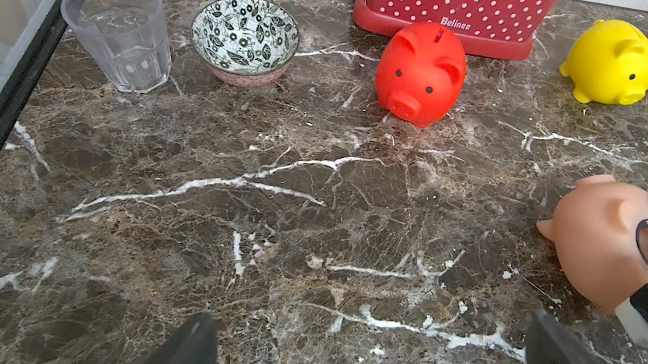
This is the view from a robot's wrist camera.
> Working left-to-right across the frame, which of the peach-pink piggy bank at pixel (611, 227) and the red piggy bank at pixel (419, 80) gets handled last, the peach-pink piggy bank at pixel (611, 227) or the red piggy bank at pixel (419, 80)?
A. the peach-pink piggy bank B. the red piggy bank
A
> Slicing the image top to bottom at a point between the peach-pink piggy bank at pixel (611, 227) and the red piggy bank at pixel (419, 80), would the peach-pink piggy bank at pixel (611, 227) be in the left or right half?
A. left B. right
B
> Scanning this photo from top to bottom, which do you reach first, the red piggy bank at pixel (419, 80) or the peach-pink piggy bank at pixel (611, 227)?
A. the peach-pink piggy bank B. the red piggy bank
B
